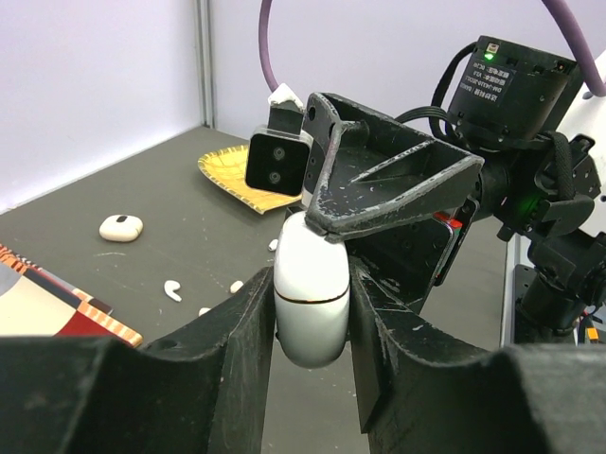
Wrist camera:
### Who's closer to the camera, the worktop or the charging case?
The charging case

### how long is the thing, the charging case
4.3 cm

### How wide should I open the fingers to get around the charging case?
2.2 cm

